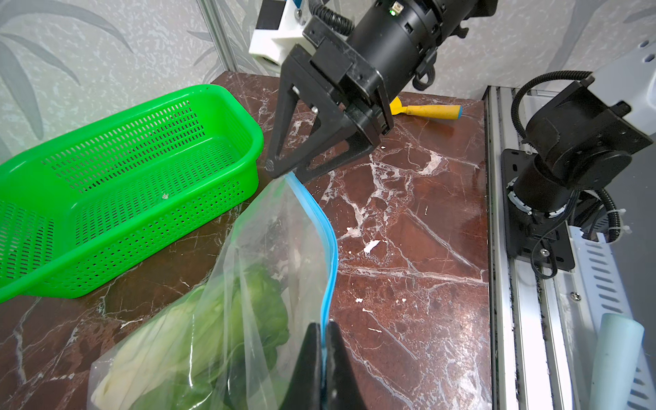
Q1. need distance the table near column 408, row 248 to the surface at column 559, row 137
A1. 20.1 centimetres

Q2. What distance is the table near column 408, row 248 from the camera at?
A2. 32.5 centimetres

Q3. Measure the straight-line distance from the surface at column 72, row 309 to the green basket near column 141, row 159.
A3. 25.6 centimetres

Q4. How much distance separates the camera from the green basket near column 141, row 159?
A4. 44.9 centimetres

Q5. Report the depth value at the surface at column 529, row 354.
A5. 24.6 centimetres

Q6. please estimate depth for the surface at column 72, row 309
A6. 31.6 centimetres

Q7. How much distance separates the camera from the surface at column 558, row 335?
A7. 25.2 centimetres

